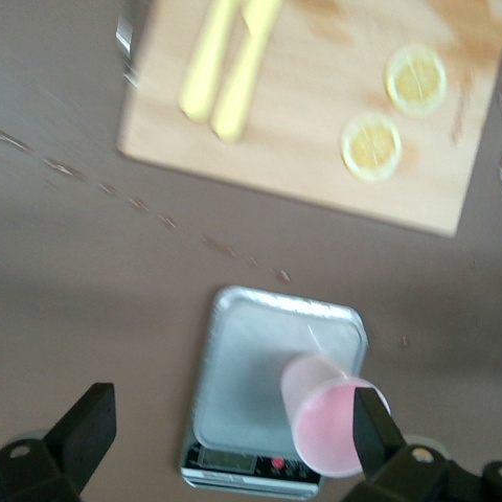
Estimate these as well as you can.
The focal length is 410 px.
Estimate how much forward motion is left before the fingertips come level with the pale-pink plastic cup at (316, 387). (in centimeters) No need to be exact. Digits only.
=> 12
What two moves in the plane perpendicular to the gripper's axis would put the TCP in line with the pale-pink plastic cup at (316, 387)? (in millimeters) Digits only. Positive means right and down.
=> 50, 44
